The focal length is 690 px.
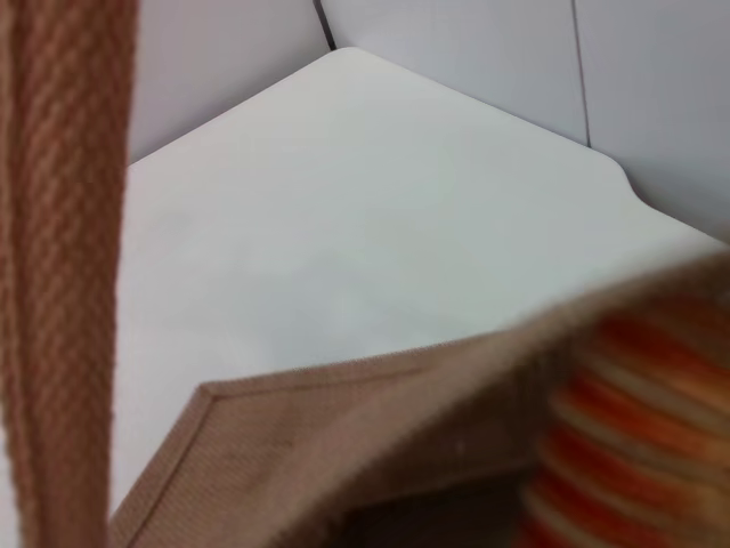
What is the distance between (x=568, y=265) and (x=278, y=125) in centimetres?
37.5

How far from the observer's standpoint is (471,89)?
61.2 centimetres

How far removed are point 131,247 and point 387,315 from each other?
0.903 ft

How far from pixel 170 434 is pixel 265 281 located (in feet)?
0.466

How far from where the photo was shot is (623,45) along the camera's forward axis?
422mm

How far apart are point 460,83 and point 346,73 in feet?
0.539

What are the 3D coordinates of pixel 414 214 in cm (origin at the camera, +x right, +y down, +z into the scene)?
(3.1, -4.6, 51.6)

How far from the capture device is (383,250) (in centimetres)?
49.5

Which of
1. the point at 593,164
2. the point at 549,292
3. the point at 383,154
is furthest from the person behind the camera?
the point at 383,154

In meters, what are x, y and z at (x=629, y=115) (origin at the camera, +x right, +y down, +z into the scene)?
(0.167, -0.104, 0.454)

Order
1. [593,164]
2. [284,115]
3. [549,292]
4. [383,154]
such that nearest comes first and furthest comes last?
[549,292] < [593,164] < [383,154] < [284,115]

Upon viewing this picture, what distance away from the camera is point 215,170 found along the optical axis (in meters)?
0.664

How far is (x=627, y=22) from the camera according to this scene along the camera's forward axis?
0.409m

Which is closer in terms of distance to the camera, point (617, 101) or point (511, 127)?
point (617, 101)

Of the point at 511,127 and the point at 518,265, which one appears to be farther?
the point at 511,127

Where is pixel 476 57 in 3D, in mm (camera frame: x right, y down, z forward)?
(86, -180, 574)

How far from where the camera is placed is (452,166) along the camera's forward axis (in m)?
0.549

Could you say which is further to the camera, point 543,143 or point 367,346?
point 543,143

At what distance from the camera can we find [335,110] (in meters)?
0.682

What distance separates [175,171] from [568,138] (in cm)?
37.9

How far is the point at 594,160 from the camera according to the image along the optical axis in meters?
0.499

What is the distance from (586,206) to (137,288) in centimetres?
34.6

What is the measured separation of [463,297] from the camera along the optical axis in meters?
0.434
